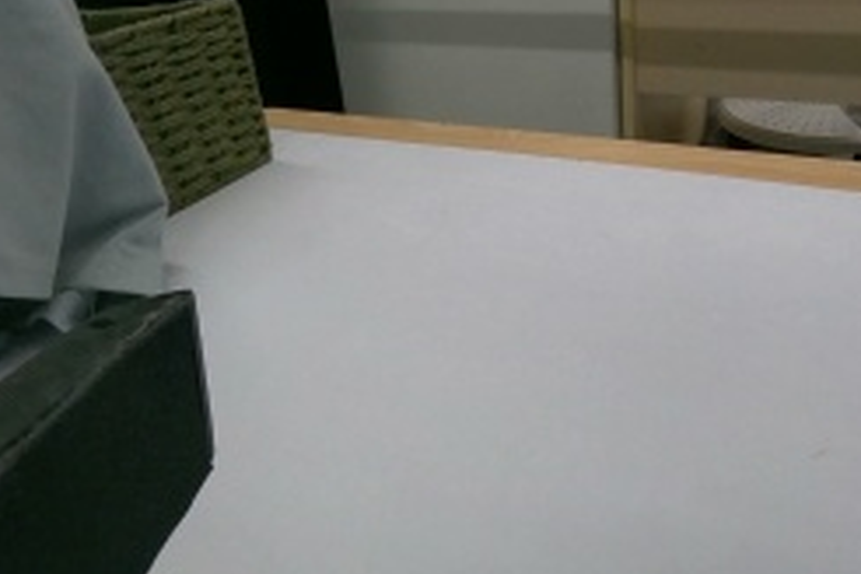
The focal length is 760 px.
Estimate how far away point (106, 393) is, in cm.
7.6
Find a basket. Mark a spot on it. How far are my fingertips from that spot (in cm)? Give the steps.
Where the fingertips would meet: at (565, 324), depth ≈ 11.2 cm
Basket: at (169, 47), depth ≈ 47.6 cm
Ahead = object depth - fingertip depth = 47.6 - 11.2 = 36.4 cm
Right of the fingertips ≈ -21.9 cm
Down from the fingertips ≈ -14.7 cm
Distance = √(ahead² + right² + down²) = √(36.4² + (-21.9)² + (-14.7)²) = 45.0 cm
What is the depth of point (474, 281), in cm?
38.2
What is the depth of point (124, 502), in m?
0.077
